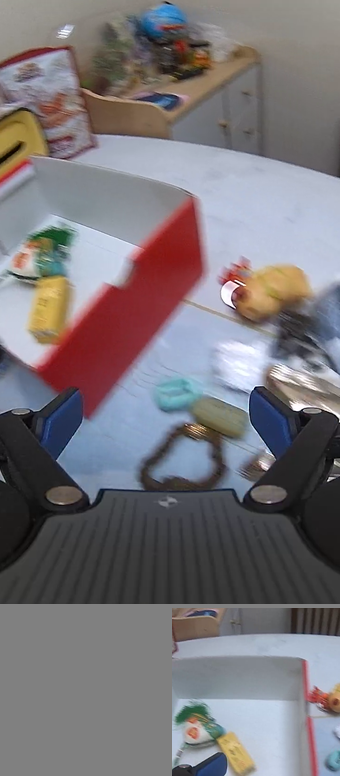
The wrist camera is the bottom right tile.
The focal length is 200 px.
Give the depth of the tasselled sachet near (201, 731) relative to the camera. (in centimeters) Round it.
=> 30 cm
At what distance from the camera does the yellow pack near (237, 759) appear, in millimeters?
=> 275 mm
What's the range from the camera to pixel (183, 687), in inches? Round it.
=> 15 in
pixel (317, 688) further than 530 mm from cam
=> No
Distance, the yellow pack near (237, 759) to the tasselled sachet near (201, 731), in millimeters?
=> 76 mm
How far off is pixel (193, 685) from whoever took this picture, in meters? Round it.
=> 0.38 m
